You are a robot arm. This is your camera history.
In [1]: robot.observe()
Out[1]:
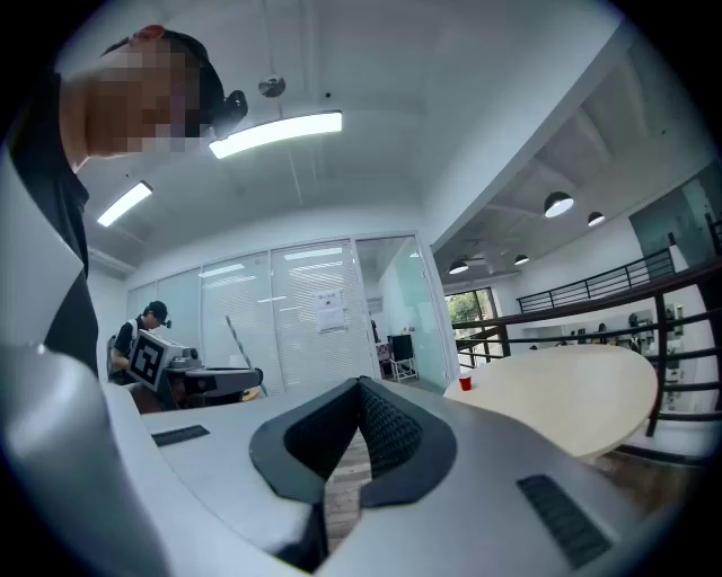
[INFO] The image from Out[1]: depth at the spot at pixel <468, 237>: 4.95 meters
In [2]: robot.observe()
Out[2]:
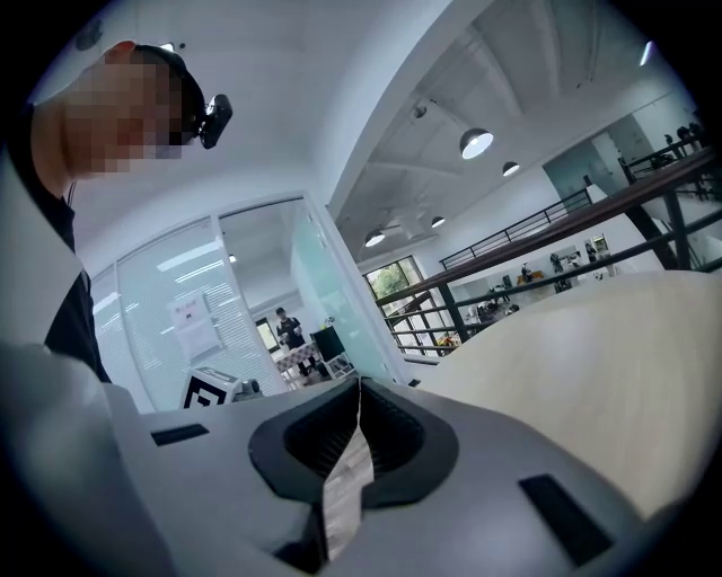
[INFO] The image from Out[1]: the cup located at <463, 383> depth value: 0.75 meters
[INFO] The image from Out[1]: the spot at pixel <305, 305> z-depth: 1.97 meters
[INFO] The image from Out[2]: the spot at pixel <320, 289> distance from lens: 2.20 meters
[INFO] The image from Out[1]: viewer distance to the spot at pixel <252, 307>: 1.90 meters
